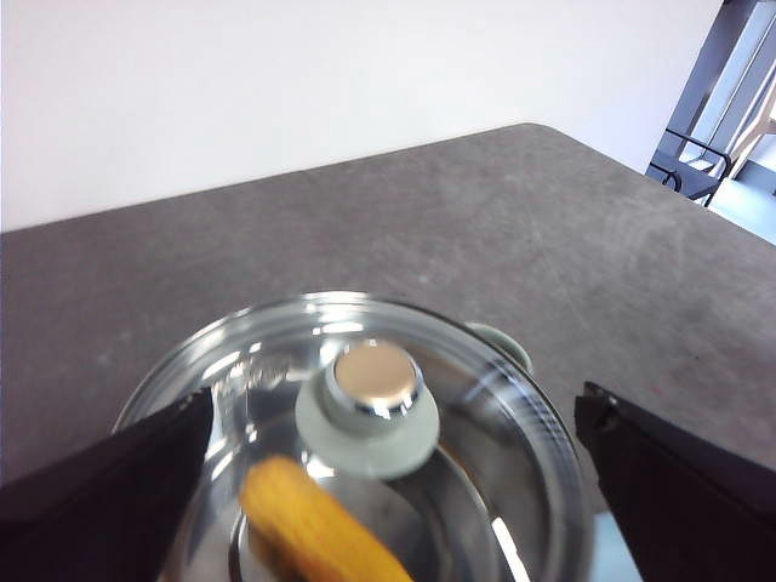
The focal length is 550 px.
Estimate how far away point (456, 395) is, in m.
0.371
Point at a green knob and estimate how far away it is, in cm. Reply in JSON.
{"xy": [366, 393], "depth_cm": 25.1}
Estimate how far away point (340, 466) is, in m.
0.256
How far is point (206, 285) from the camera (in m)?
0.581
